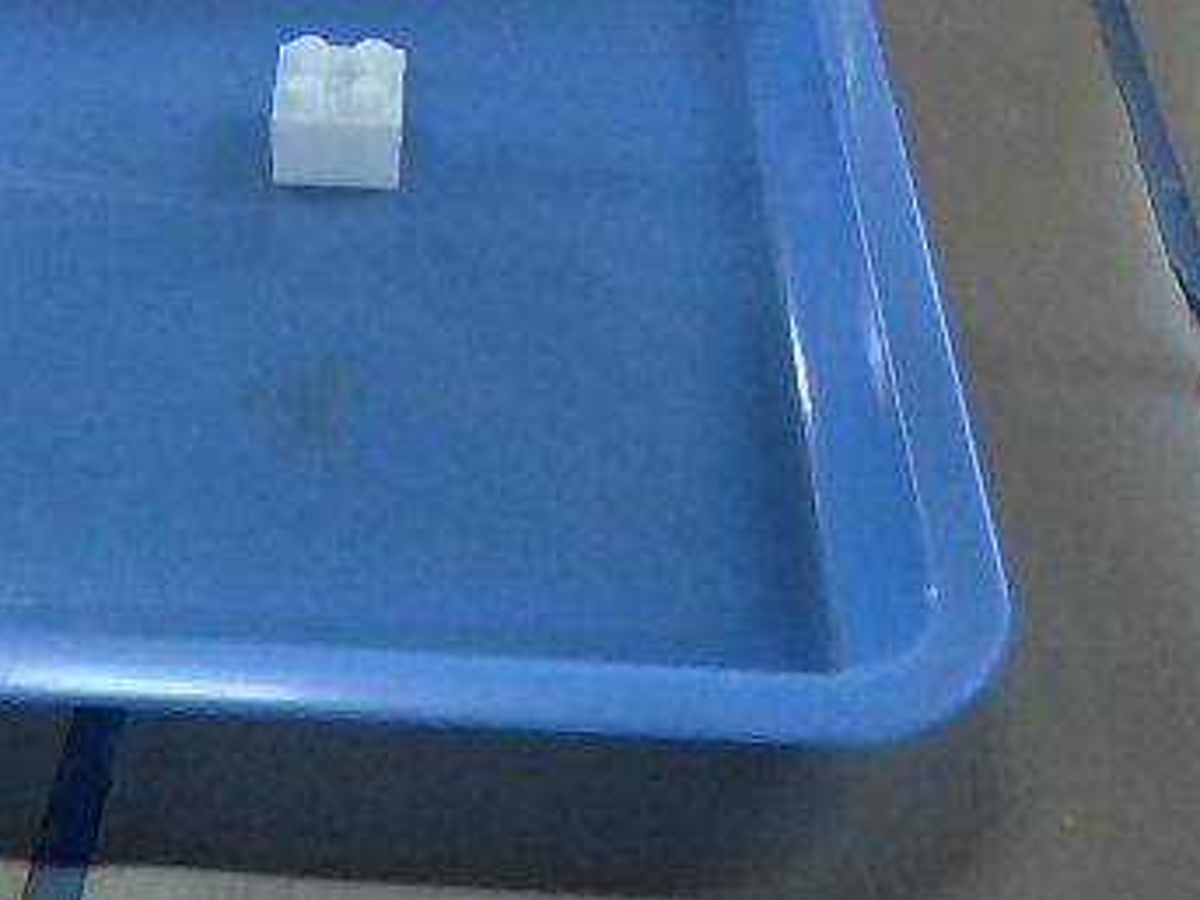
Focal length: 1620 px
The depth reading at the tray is 14.1 inches.
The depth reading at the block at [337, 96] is 15.7 inches.
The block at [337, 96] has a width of 1.2 inches.
